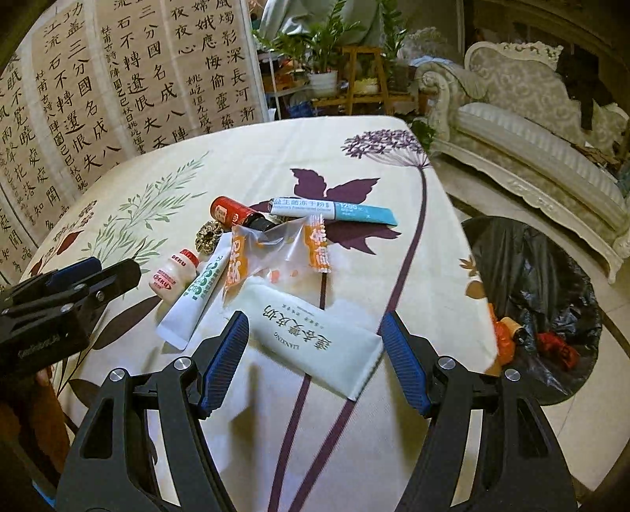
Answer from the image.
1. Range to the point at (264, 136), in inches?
About 14.0 inches
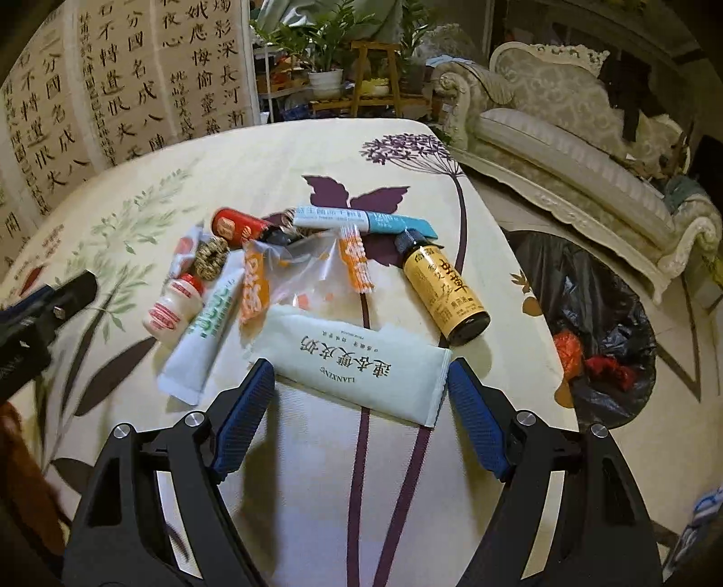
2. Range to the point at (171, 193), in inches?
About 9.5 inches
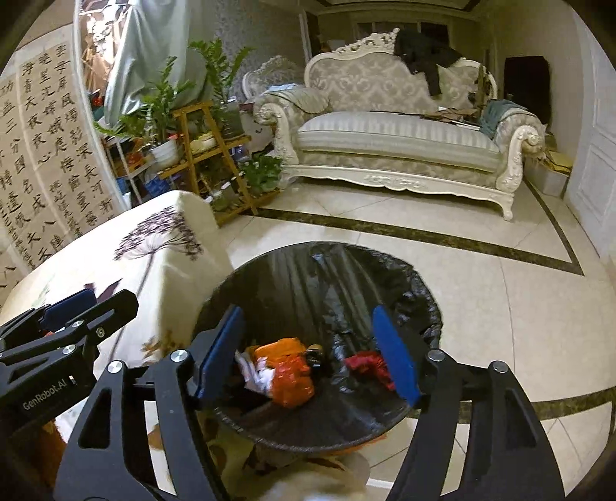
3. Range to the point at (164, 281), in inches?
About 8.3 inches
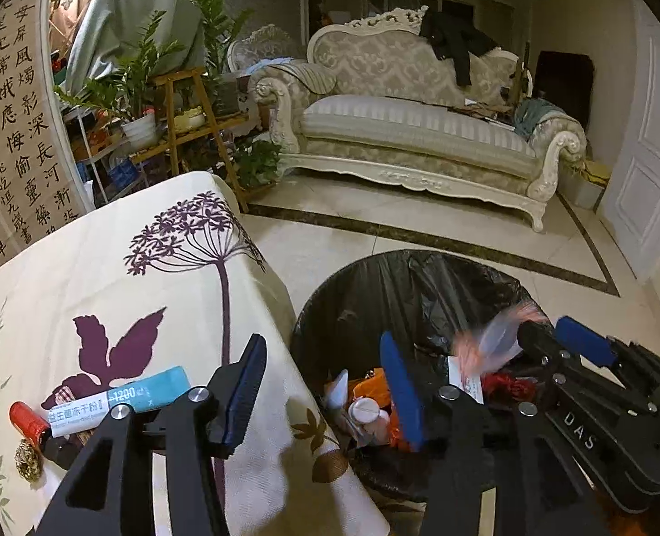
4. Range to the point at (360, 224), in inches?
About 51.3 inches
